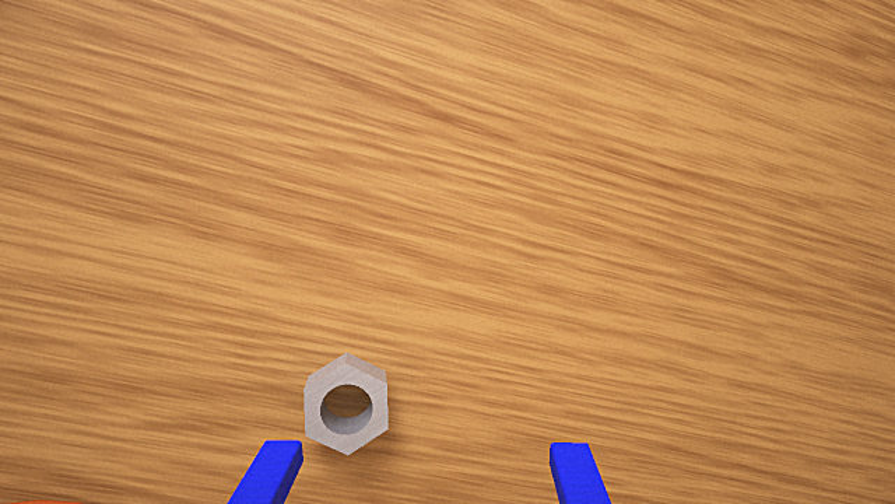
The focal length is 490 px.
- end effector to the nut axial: 5.8 cm
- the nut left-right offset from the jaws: left: 4.1 cm
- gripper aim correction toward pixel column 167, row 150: left: 10.6 cm / up: 7.7 cm
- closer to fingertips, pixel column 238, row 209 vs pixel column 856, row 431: pixel column 238, row 209
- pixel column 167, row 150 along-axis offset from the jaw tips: 7.7 cm
